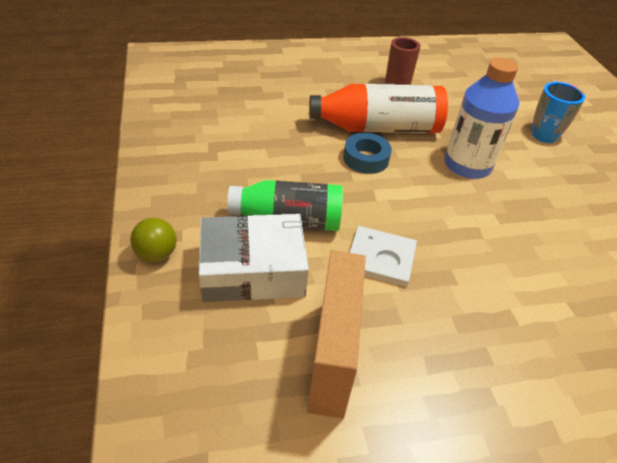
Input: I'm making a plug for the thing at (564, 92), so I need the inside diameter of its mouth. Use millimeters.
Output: 43
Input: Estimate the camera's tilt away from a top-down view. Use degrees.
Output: 44
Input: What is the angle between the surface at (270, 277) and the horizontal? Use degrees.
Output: 90
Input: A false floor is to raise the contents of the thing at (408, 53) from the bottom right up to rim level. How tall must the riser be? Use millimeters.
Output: 62
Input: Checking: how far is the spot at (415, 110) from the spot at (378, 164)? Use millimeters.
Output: 90
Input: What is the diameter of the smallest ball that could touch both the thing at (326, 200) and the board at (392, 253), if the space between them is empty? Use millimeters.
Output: 17
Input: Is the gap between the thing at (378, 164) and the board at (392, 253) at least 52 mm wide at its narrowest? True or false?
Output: True
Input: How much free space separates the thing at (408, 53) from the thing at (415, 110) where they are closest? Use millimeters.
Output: 46
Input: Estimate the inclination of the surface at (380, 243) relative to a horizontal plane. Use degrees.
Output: 0
